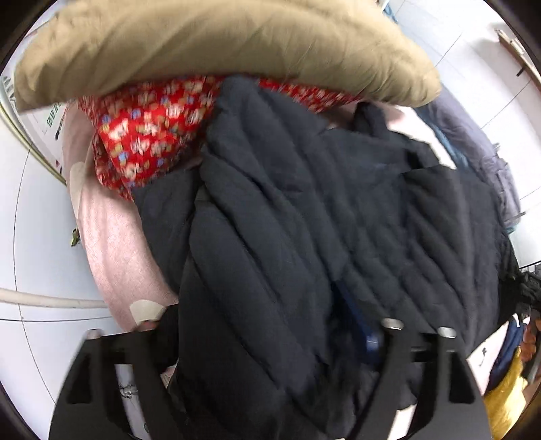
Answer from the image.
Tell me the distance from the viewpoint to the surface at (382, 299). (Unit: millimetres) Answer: Depth: 117mm.
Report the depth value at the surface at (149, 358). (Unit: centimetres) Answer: 5.2cm, roughly.
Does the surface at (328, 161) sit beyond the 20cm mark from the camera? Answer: Nope
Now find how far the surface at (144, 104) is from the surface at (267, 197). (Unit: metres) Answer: Around 0.110m, point to point.
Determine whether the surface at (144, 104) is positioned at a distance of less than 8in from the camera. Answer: Yep
